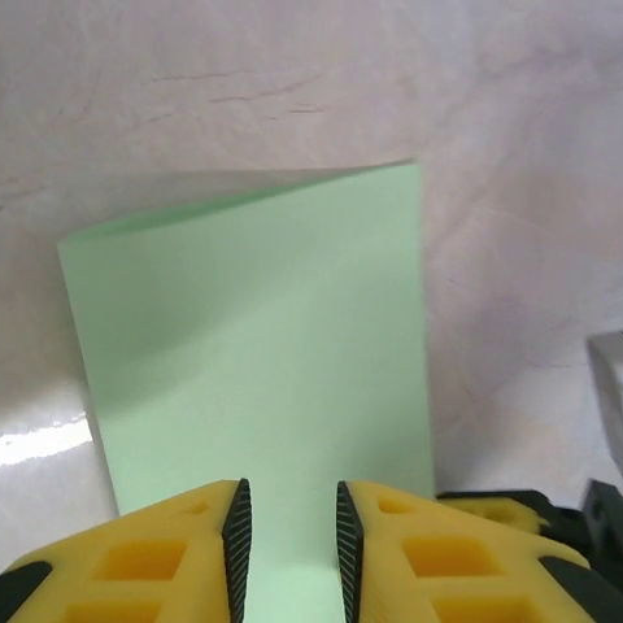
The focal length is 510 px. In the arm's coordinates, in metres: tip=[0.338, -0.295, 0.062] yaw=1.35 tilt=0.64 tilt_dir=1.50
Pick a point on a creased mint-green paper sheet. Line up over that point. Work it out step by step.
Creased mint-green paper sheet: at (251, 325)
Where the gripper would land: (186, 406)
Error right in the picture ≈ 0.019 m
Error up in the picture ≈ 0.017 m
Picture right, in the arm's axes = (cos(yaw), sin(yaw)) = (cos(1.35), sin(1.35)) = (0.219, 0.976)
Picture up, in the arm's axes = (-sin(yaw), cos(yaw)) = (-0.976, 0.219)
Move = error right × picture right + error up × picture up = 0.019 × (0.219, 0.976) + 0.017 × (-0.976, 0.219) = (-0.012, 0.022) m
Goal = tip + move = (0.338, -0.295) + (-0.012, 0.022) = (0.326, -0.273) m
Length of the move = √((-0.012)² + 0.022²) = 0.025 m
Lined up to begin with (within 0.02 m)? 0.025 ≥ 0.02, so no
